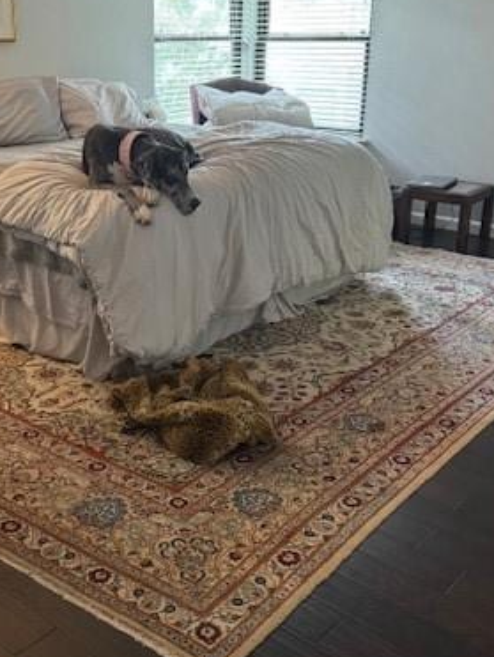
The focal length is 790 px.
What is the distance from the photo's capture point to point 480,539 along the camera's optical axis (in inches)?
91.2

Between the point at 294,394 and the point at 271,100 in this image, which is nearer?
the point at 294,394

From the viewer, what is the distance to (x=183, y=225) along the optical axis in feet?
10.2

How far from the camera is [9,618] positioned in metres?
1.94

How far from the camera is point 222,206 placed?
3272 millimetres

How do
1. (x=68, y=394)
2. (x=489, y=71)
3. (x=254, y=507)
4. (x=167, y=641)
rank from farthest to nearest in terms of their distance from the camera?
1. (x=489, y=71)
2. (x=68, y=394)
3. (x=254, y=507)
4. (x=167, y=641)

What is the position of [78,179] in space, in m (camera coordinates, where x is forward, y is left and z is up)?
(3.29, 0.72, 0.63)

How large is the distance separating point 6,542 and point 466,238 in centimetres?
379

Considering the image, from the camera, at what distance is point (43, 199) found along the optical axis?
3.10 metres

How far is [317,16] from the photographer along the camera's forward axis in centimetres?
620

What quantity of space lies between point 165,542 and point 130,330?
97 centimetres

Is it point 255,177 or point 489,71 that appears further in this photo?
point 489,71

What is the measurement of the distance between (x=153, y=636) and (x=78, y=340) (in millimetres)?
1592

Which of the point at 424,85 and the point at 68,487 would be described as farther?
the point at 424,85

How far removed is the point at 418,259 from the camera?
4.97 meters

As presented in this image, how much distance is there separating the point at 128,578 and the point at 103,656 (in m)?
0.26

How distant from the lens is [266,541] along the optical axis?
2.25m

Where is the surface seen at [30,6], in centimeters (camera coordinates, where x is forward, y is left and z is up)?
(482, 137, 205)

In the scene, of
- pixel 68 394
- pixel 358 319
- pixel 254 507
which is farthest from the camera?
pixel 358 319

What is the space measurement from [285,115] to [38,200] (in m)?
2.61

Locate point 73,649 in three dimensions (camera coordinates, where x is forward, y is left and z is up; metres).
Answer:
(1.86, 0.41, -0.75)

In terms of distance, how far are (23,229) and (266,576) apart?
1755 mm

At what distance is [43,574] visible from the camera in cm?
208
